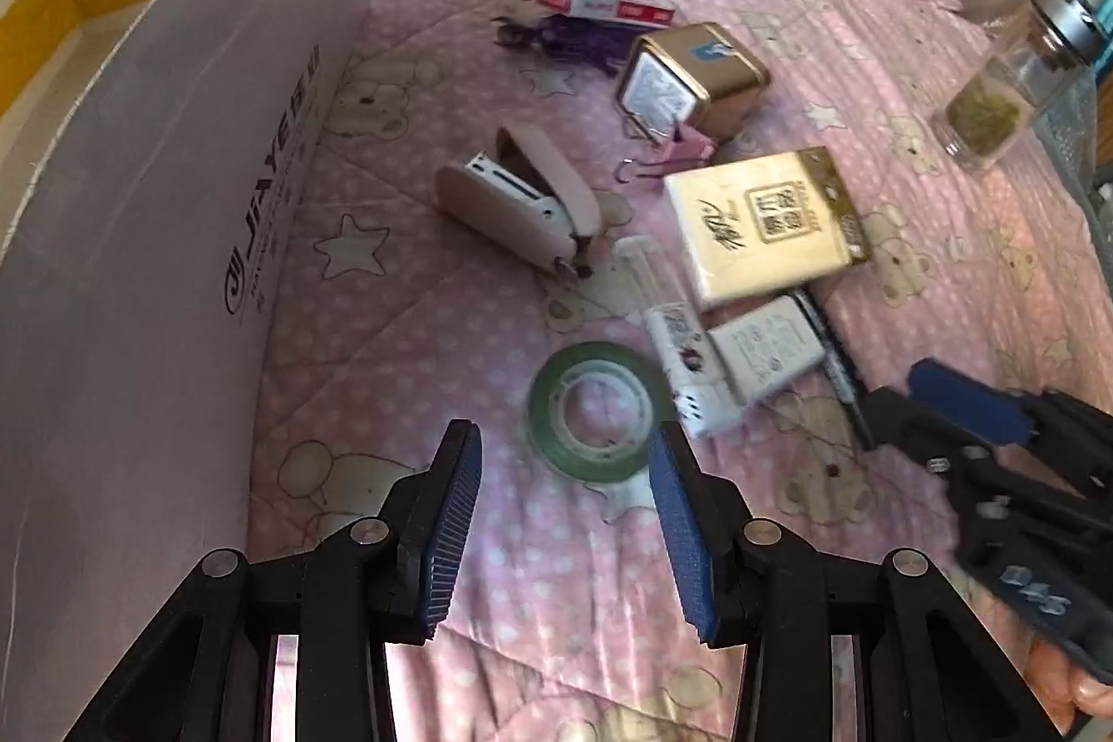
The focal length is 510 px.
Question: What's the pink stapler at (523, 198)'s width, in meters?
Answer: Roughly 0.054 m.

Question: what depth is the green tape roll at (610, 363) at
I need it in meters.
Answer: Roughly 0.174 m.

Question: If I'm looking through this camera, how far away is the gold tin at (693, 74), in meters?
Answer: Roughly 0.192 m.

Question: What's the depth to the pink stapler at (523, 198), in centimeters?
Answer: Roughly 17.9 cm.

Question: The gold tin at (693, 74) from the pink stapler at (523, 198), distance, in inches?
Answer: Roughly 3.5 in.

